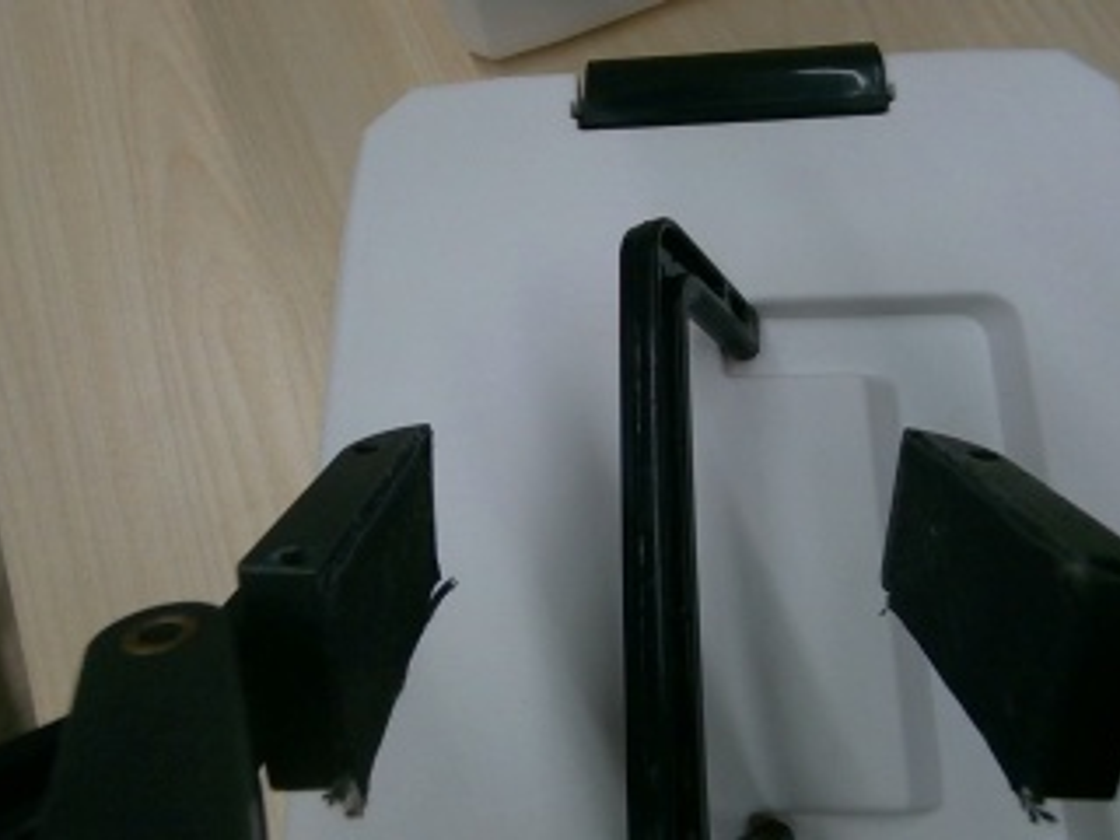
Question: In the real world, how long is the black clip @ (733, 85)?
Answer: about 6.8 centimetres

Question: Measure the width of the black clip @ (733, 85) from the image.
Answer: about 1.6 centimetres

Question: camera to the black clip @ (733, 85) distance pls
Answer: about 17.0 centimetres

